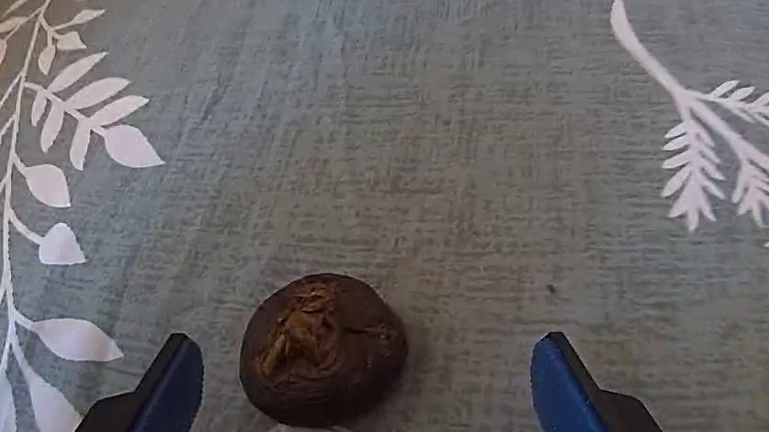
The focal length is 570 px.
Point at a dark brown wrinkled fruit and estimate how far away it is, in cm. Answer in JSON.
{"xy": [323, 348], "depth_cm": 12.7}
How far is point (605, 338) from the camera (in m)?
0.133
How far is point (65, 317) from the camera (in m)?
0.175
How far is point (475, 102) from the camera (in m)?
0.193
